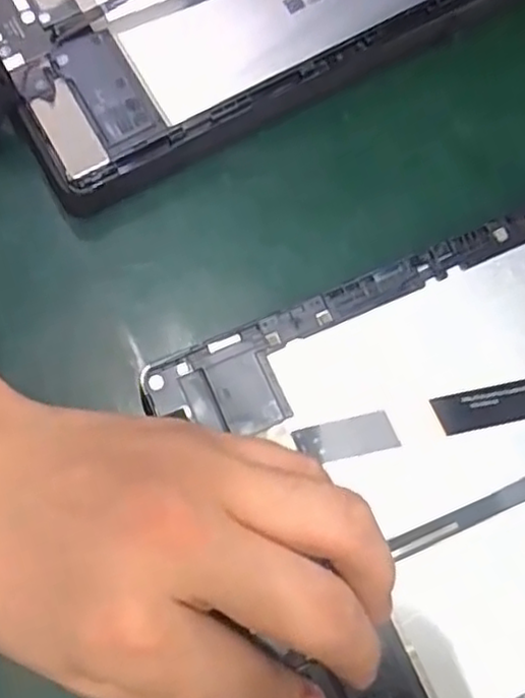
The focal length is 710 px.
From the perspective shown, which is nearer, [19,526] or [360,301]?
[19,526]

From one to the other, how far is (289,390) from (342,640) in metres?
0.087

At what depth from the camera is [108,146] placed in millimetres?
261

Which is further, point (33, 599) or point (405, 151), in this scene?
point (405, 151)

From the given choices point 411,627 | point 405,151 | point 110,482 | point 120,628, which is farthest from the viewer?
point 405,151

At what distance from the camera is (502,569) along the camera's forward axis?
0.251 metres

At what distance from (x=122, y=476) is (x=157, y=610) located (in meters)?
0.037

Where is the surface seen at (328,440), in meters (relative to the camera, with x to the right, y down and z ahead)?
(0.022, 0.031, 0.253)

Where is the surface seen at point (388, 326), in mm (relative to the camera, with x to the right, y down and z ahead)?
(45, -8, 263)

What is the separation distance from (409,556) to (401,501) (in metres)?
0.018

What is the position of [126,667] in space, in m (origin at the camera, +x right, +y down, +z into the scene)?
(-0.033, 0.077, 0.174)

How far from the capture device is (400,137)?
315 millimetres

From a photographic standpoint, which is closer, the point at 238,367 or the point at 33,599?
the point at 33,599

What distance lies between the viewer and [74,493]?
192 mm

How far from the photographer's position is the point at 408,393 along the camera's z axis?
257mm

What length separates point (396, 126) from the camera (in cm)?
31.4

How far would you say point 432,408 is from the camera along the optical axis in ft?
0.845

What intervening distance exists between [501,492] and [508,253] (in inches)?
3.41

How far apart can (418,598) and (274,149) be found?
0.182 metres

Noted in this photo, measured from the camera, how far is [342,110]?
30.8 cm

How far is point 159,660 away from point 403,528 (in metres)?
0.105

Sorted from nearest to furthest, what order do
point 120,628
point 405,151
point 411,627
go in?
point 120,628 → point 411,627 → point 405,151

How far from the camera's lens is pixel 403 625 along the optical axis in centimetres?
24.4
